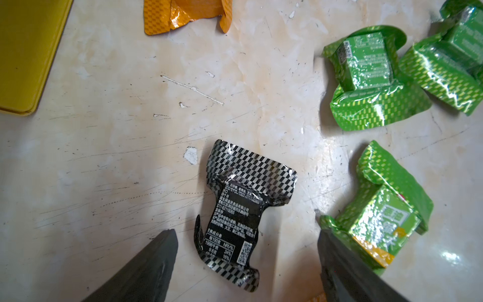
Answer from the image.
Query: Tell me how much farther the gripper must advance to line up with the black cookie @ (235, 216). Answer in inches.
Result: 0.7 in from the fingertips.
